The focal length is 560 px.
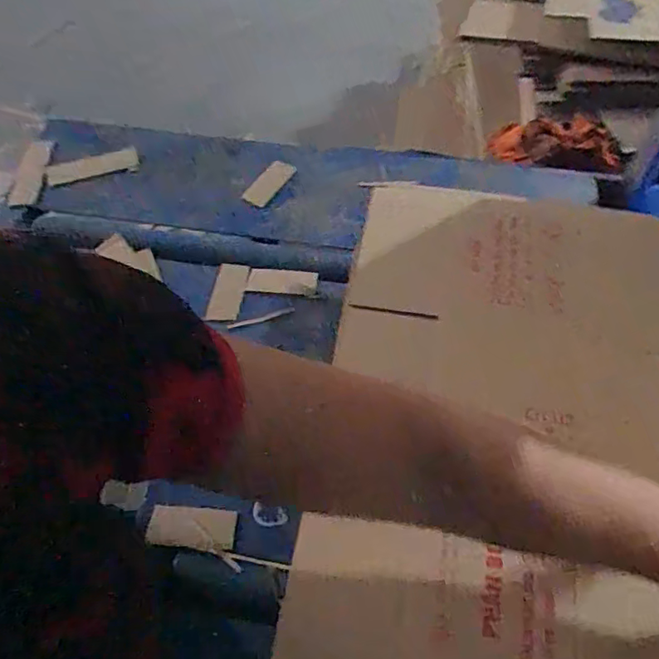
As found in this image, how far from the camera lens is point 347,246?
69.9 cm

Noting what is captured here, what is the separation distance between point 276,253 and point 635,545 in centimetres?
52.2

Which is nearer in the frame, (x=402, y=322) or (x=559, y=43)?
(x=402, y=322)

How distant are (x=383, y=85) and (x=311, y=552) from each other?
2.365 m

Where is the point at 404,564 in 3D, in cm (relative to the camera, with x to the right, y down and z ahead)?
(5.0, 15.8, 37.6)

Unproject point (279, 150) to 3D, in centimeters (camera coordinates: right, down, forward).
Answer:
(-7.2, -25.7, 80.5)

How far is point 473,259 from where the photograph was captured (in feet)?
1.673

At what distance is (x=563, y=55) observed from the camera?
4.293 ft

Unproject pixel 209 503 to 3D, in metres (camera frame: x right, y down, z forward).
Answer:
(-0.116, 0.168, 0.540)

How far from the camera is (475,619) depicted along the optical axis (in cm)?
36.0

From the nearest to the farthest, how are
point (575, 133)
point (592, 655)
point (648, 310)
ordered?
point (592, 655) → point (648, 310) → point (575, 133)

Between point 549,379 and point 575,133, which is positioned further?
point 575,133

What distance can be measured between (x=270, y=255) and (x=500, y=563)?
0.460m

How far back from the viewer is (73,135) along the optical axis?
0.872m

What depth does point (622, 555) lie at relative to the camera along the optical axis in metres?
0.297

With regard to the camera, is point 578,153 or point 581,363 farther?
point 578,153

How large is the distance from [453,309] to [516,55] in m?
1.200

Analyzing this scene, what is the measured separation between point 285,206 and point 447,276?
0.309 m

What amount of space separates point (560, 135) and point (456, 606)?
113.1cm

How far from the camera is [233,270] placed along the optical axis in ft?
2.282

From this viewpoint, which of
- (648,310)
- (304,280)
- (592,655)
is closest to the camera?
(592,655)

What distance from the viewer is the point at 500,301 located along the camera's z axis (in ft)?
1.624

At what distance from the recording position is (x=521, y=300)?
491 millimetres
